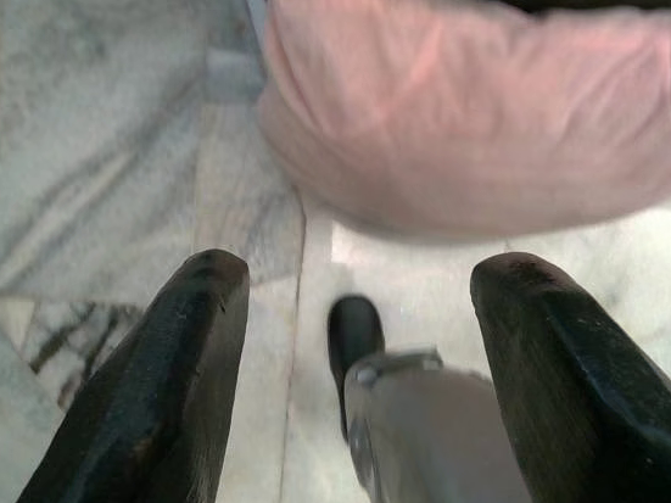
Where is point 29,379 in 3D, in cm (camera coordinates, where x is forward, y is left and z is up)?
(64.8, 40.8, -17.0)

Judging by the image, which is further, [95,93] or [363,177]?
[95,93]

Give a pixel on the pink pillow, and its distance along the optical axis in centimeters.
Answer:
(469,121), 34.8 centimeters

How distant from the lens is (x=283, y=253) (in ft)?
2.14

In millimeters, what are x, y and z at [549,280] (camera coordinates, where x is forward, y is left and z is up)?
(82, -35, -5)

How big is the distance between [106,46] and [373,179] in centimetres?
49.6

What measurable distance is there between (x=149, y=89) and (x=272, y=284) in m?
0.32

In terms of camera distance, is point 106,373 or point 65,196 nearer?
point 106,373

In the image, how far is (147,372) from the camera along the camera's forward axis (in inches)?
2.39

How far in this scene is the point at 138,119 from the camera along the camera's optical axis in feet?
2.18

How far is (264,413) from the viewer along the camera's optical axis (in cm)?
64.4

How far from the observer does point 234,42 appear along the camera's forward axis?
2.186 feet

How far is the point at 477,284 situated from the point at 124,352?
68mm

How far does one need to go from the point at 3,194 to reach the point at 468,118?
24.97 inches

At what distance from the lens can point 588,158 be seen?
0.37 metres

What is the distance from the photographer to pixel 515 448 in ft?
0.28

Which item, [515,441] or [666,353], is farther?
[666,353]

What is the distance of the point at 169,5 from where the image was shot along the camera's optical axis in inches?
26.49
